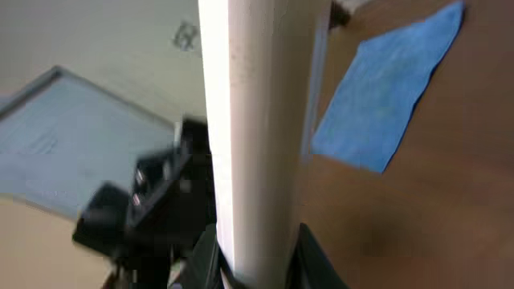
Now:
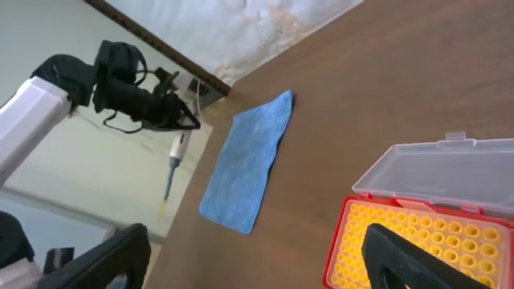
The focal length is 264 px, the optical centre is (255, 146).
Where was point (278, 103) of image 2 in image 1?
[434, 22]
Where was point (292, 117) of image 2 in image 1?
[458, 38]
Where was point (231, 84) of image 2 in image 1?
[353, 10]
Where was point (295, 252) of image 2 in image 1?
[454, 199]
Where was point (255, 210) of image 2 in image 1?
[391, 148]
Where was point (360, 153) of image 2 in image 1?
out of view
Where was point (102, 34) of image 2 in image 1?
out of view
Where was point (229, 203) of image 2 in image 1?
[352, 139]
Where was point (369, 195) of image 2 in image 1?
out of view
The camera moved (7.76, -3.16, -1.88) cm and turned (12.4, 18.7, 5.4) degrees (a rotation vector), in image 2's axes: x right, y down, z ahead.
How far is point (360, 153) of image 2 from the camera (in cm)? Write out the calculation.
In image 1: out of view, so can't triangulate
Depth by eye ≈ 34.0 cm
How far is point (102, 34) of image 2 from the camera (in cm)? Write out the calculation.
In image 1: out of view, so can't triangulate
Depth by eye ≈ 157.1 cm
